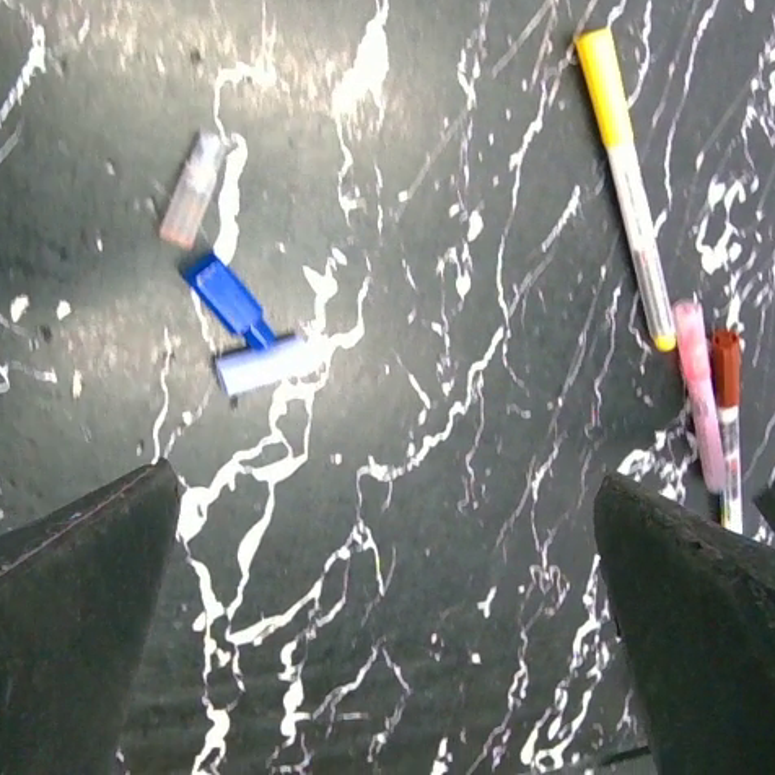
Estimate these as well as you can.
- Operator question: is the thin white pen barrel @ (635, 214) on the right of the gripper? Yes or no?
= yes
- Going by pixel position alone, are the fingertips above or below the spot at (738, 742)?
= above
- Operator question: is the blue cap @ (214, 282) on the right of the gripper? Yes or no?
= no
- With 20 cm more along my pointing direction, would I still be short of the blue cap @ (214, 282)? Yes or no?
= no
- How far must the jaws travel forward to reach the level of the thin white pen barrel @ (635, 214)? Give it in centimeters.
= 15.1
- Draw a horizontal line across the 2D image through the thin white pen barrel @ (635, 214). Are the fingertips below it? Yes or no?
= yes
